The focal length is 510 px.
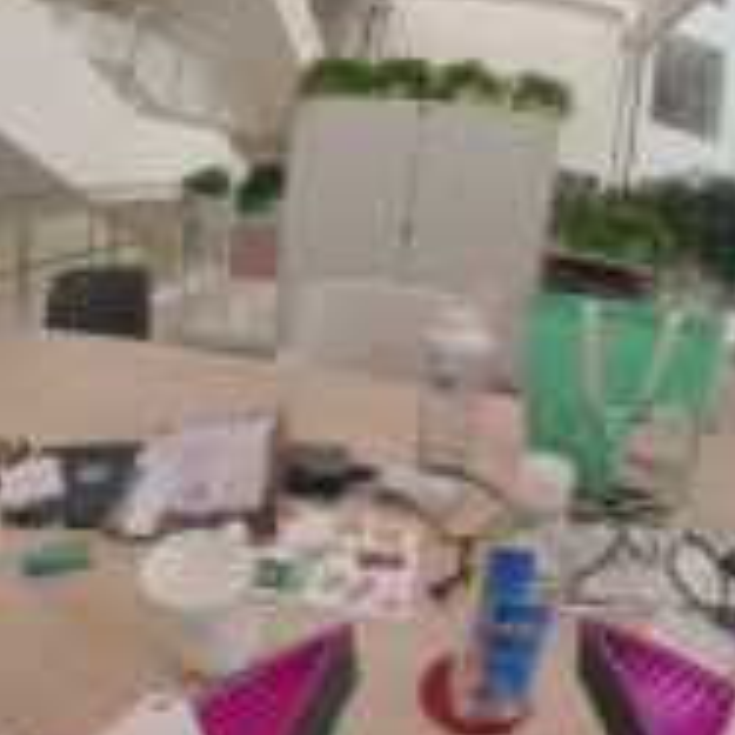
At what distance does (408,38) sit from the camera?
21.163 feet

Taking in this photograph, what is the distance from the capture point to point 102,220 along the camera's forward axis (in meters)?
4.20

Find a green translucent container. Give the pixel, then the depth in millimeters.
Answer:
(602, 373), 586 millimeters

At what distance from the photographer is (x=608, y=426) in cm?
59.3

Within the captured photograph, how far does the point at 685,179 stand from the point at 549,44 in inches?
135.48

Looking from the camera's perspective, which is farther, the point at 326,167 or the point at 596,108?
the point at 596,108

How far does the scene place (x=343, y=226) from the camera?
2.94m

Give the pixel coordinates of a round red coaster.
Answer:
(467, 726)

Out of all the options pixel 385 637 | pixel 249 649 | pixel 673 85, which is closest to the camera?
pixel 249 649

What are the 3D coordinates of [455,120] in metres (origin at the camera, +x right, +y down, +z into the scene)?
(0.428, -1.401, 2.625)

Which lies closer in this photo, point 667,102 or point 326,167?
point 326,167

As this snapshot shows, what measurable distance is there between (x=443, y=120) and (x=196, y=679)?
2873 millimetres

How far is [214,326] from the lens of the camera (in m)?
3.77

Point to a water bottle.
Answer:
(502, 620)

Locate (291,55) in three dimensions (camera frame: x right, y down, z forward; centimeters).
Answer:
(-118.9, -405.5, 571.4)

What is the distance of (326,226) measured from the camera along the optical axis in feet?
9.73

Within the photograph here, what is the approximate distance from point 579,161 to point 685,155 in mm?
1489

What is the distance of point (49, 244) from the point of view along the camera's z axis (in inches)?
146.04

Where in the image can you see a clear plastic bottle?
(455, 391)

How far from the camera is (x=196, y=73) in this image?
4.57 meters

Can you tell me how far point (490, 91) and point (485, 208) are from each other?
73.4 centimetres
